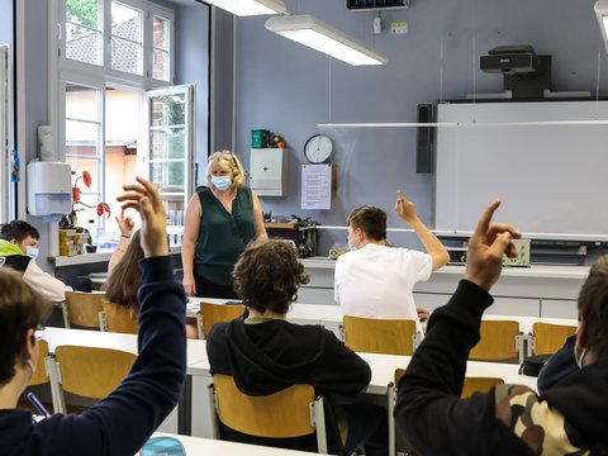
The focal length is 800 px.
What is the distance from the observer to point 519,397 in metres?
1.10

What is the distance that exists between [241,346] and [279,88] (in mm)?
6108

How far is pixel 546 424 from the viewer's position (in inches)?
42.0

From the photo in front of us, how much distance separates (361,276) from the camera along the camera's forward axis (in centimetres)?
380

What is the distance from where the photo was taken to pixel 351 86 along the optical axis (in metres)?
8.05

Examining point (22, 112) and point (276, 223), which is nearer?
point (22, 112)

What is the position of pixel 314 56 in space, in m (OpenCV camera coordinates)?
(0.11, -1.75, 8.18)

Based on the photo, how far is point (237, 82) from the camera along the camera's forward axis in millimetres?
8498

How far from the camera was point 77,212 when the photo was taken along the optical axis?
689 centimetres

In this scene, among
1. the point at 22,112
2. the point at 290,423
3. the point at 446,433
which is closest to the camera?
the point at 446,433

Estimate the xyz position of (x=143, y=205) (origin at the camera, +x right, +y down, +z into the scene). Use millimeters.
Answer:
(-271, -38, 1359)

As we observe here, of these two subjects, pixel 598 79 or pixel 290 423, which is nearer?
pixel 290 423

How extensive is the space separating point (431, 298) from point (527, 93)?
209 cm

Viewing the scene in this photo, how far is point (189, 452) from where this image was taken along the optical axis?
194 centimetres

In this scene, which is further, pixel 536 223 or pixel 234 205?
pixel 536 223

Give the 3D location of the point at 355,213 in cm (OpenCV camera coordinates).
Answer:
(26, -7, 399)

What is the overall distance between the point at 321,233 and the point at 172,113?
6.28ft

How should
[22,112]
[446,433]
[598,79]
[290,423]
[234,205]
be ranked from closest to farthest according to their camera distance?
[446,433] → [290,423] → [234,205] → [22,112] → [598,79]

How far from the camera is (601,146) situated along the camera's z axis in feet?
23.2

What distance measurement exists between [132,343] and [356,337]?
0.99m

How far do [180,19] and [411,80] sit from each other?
2.44 m

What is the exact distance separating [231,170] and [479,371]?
2455 millimetres

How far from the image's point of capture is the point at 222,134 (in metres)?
8.47
